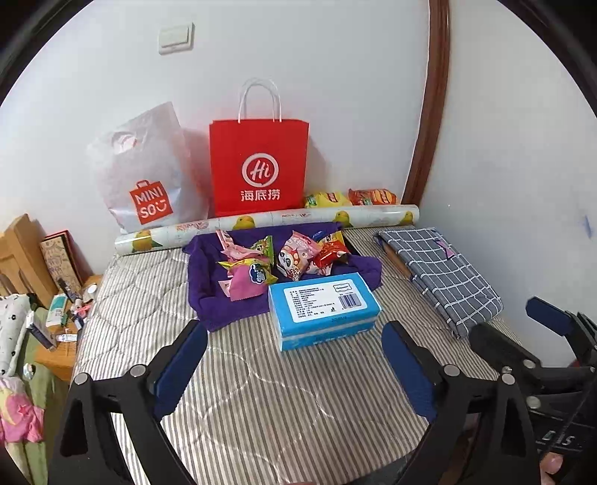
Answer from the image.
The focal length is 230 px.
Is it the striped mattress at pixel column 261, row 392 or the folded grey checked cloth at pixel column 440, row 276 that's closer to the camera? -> striped mattress
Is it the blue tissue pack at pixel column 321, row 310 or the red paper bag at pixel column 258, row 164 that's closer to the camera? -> blue tissue pack
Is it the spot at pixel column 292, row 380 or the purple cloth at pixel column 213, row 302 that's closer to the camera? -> spot at pixel column 292, row 380
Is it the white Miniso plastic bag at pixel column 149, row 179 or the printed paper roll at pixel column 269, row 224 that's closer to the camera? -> white Miniso plastic bag
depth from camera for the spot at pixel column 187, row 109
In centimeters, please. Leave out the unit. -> 44.0
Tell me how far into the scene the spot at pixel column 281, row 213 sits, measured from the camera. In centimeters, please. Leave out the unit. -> 53.6
